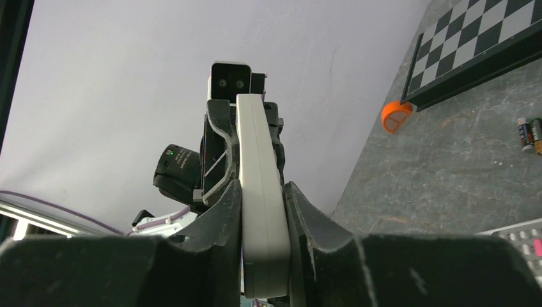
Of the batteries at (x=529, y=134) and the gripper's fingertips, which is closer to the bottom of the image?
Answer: The gripper's fingertips.
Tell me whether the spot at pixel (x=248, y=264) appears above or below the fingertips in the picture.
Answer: Below.
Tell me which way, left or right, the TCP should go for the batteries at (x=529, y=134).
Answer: Right.
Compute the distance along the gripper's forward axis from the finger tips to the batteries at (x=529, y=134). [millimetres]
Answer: 115 millimeters.
